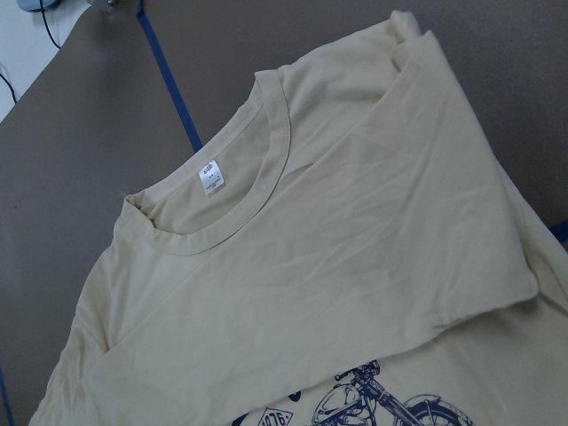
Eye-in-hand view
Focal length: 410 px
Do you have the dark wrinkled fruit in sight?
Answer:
No.
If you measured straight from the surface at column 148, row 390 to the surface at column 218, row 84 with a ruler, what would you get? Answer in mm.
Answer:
278
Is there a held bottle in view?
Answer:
No.
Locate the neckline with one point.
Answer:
column 222, row 214
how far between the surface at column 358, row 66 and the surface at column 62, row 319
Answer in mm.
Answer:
399
